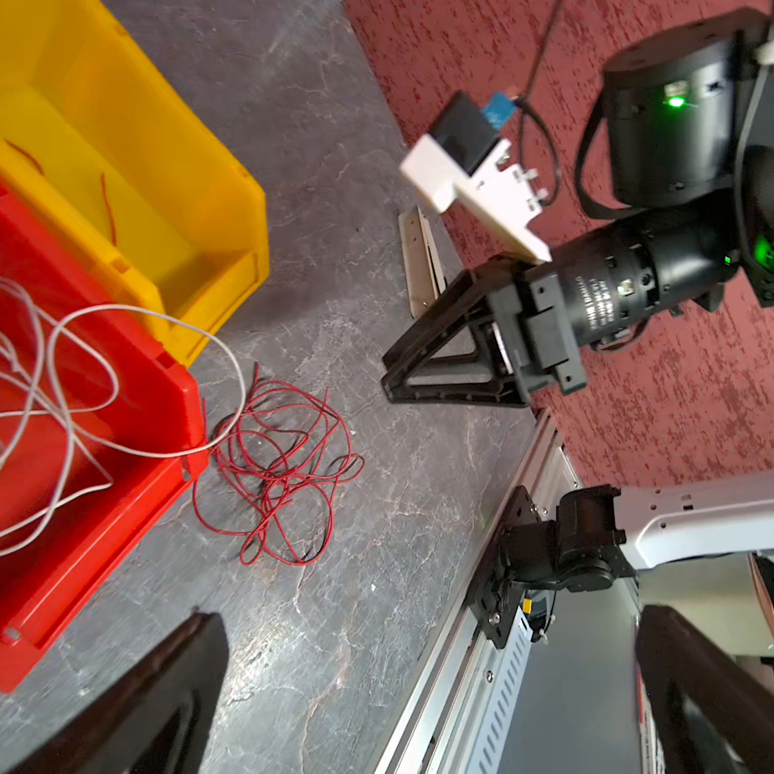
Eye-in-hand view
If this image were displayed mirrored, would the part of the yellow bin located at [34, 76] show up on the right or left half?
Answer: right
Imagine arms parked at each side of the frame. Which arm, left or right, would need to stretch more to reach the yellow bin located at [34, 76]?
Answer: right
